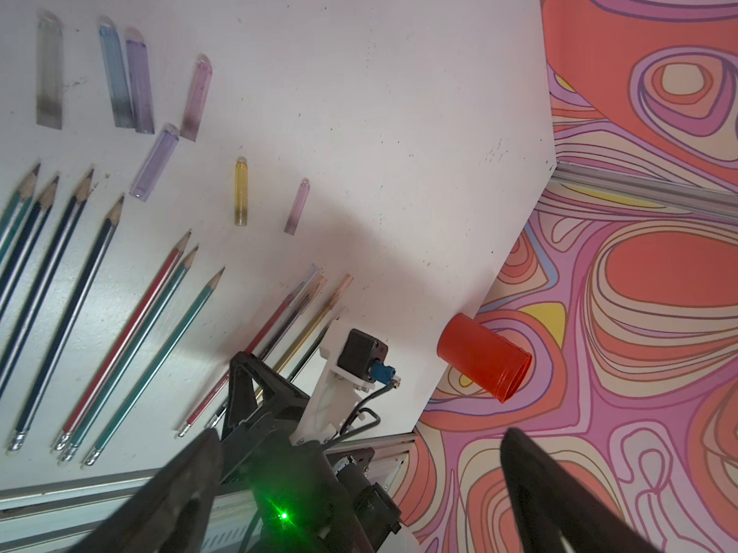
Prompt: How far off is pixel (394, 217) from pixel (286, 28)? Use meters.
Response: I get 0.223 meters.

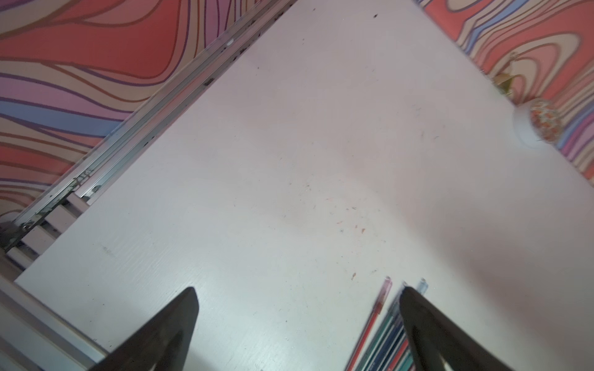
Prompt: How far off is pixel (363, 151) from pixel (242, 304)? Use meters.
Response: I get 0.274 meters.

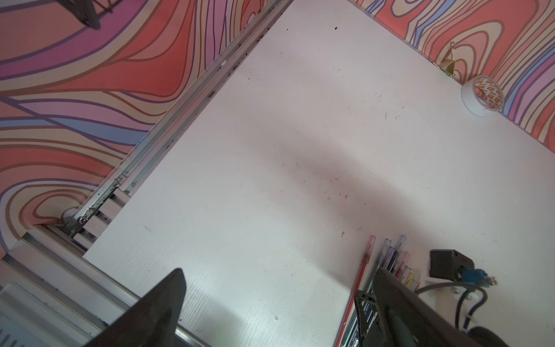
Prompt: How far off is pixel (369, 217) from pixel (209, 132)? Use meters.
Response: I get 0.326 meters.

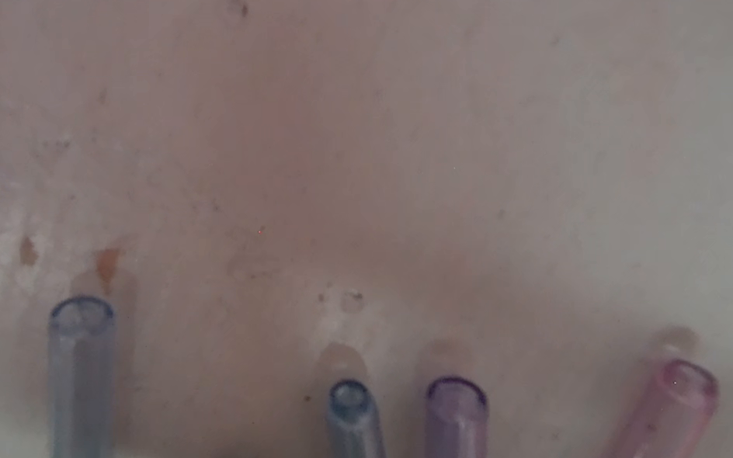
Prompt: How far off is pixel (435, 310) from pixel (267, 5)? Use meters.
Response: I get 0.053 meters.

